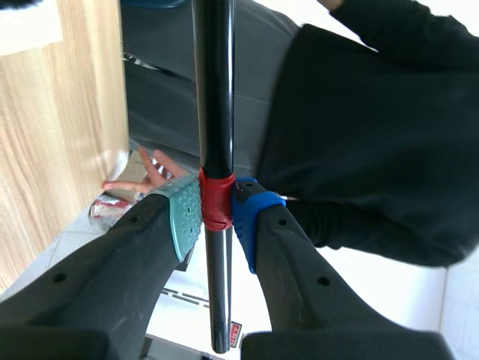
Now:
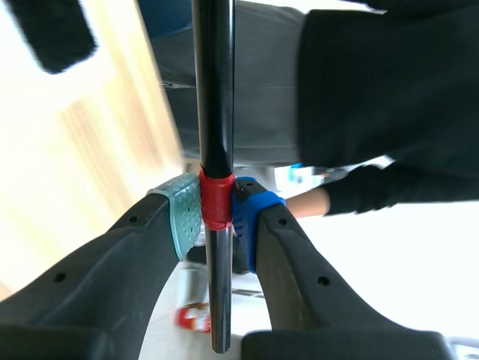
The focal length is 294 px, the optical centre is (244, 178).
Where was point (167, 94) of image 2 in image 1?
[125, 70]
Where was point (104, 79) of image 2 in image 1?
[45, 41]
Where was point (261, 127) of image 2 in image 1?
hidden
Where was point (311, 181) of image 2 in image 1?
hidden
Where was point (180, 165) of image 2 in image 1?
[124, 155]
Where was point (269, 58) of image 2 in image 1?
[250, 65]
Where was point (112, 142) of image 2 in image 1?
[42, 117]
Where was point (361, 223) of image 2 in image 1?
hidden
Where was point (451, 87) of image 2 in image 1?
[417, 147]
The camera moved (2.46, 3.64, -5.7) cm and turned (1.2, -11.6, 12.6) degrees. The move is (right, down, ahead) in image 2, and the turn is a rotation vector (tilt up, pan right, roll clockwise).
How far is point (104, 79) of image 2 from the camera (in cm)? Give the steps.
In image 1: (45, 41)
Lens distortion: small
Corrected for the turn = (45, 41) rotated by (-1.2, 11.6, -12.6) degrees = (103, 98)
Disparity in y = 98 - 79 = 19 px
Pixels from centre = 98 - 178 = -80 px
Depth = (focal length * move down - pixels from centre * move ahead) / disparity = (294 * 3.64 - (-80) * (-5.7)) / 19 = (1070.16 - 456) / 19 = 614.16 / 19 = 32.3 cm
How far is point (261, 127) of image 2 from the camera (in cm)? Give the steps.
In image 1: hidden, so can't triangulate
Estimated depth: about 65.6 cm
